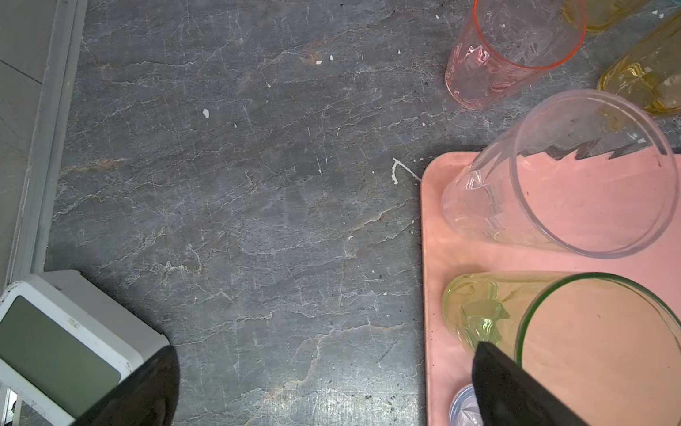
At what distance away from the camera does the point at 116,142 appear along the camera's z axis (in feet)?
0.974

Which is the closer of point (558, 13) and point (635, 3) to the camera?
point (558, 13)

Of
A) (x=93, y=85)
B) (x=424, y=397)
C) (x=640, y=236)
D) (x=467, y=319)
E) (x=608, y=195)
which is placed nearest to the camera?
(x=640, y=236)

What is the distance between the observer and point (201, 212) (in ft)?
0.957

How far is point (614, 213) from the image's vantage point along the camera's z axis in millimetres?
180

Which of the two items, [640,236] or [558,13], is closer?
[640,236]

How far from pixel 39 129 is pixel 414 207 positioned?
453 millimetres

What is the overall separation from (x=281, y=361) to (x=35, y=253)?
0.900ft

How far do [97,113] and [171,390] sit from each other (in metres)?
0.331

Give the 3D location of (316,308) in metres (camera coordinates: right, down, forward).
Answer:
(-0.023, 0.083, 0.286)

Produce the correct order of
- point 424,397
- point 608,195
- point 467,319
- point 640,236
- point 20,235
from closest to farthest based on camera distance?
point 640,236, point 608,195, point 467,319, point 424,397, point 20,235

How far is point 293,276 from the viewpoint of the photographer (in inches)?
11.33

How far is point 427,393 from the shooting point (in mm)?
270

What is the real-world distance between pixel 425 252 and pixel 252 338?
0.180 metres

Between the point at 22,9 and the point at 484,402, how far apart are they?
54.8 centimetres

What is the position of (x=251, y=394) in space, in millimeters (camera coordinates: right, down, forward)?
(-83, 154, 277)

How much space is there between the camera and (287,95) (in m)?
0.306

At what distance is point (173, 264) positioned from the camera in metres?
0.286

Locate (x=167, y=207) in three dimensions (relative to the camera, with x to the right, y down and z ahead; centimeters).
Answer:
(-17.5, -0.5, 29.1)

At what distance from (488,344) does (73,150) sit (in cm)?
39.4

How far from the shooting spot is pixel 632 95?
28.5 cm

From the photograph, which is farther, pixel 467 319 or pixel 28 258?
pixel 28 258

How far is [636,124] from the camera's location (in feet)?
0.544
